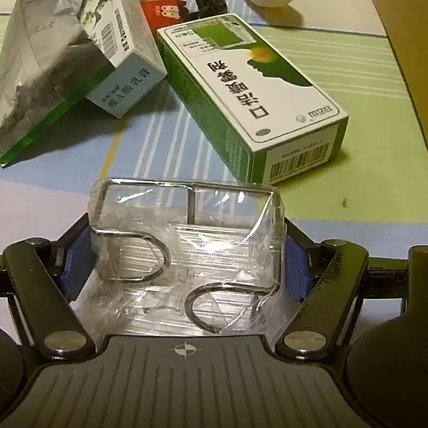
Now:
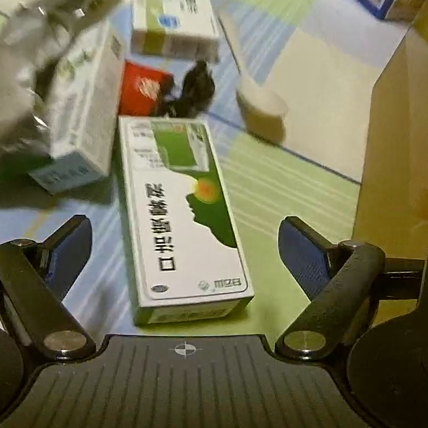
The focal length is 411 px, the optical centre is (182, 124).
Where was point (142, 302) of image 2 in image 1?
[253, 147]
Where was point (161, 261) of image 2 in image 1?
[253, 111]
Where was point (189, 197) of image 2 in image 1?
[249, 62]
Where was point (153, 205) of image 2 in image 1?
[222, 75]
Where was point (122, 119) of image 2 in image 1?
[159, 30]
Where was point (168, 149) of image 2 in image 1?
[212, 37]
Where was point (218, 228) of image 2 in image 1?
[288, 76]
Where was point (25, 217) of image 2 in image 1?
[100, 145]
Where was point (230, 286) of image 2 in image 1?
[324, 113]
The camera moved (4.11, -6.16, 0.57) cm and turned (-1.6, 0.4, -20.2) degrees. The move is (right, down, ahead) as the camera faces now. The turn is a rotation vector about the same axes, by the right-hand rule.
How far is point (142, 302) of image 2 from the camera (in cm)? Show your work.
Match in image 1: (253, 147)
Lens distortion: too large to triangulate
Estimated depth ≈ 16.4 cm
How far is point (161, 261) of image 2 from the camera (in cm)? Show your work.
Match in image 1: (253, 111)
Lens distortion: too large to triangulate
Estimated depth ≈ 17.9 cm
